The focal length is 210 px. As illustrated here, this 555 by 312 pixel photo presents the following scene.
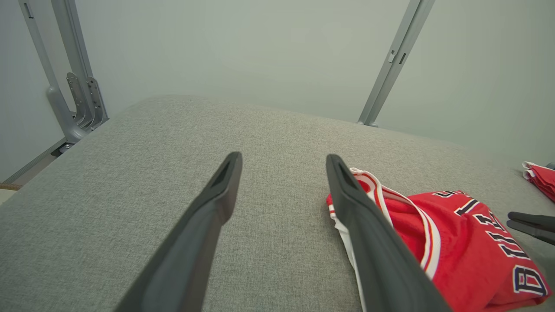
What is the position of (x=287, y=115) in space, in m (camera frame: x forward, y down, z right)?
(0.434, -0.072, 0.025)

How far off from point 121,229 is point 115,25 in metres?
0.64

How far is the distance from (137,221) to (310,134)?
0.919 feet

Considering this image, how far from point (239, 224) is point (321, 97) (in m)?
0.59

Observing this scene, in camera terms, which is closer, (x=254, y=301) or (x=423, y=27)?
(x=254, y=301)

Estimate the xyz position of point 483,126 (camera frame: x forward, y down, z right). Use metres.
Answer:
(0.764, -0.090, 0.789)

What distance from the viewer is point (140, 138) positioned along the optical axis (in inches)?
11.73

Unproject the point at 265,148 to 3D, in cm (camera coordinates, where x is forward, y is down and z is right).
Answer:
(32.0, -0.2, -1.6)

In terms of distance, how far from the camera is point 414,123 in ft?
2.54

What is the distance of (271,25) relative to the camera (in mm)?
583

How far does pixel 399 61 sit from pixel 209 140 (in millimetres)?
644

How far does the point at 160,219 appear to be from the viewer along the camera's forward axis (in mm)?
206

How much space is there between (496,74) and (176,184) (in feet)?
3.20

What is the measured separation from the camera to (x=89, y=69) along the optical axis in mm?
655

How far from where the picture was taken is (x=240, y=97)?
2.334 feet

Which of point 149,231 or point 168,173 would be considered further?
point 168,173

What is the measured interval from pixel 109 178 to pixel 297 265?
225 mm

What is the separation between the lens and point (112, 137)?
0.969 ft

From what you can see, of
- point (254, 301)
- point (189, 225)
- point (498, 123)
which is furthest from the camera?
point (498, 123)

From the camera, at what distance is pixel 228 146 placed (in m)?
0.31

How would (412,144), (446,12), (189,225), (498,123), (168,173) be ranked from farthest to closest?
(498,123) → (446,12) → (412,144) → (168,173) → (189,225)

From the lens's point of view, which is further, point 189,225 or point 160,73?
point 160,73

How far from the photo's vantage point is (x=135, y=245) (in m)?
0.18
